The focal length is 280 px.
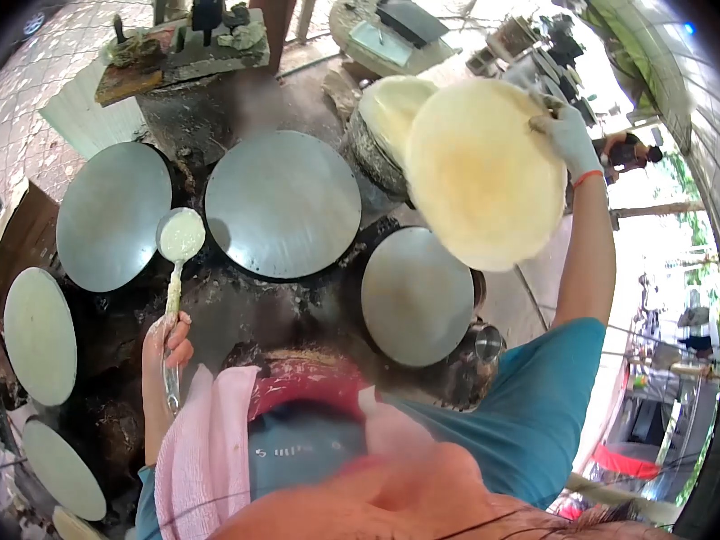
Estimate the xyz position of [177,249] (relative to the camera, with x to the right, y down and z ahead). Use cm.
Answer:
(-30.9, -4.0, 39.6)

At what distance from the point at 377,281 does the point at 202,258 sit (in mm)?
532

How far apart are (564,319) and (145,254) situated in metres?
0.78

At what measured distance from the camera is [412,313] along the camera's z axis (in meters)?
0.71

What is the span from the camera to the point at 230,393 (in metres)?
0.29

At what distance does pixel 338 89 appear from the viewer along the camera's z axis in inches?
54.44

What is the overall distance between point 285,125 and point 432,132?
1198mm

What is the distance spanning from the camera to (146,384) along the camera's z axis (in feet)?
0.93

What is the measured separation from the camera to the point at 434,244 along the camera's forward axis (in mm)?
776

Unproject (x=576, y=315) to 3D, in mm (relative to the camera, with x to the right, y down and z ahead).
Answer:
(269, 51, 263)

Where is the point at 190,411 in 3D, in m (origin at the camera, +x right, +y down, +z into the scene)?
(-0.207, 0.169, 0.259)

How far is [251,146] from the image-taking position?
0.62 m

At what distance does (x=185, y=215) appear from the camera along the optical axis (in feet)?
1.32

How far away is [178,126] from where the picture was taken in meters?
0.62

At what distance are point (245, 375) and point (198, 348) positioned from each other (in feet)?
3.41

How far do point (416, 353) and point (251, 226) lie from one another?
0.54 meters

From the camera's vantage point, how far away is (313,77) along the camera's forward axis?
4.789 ft
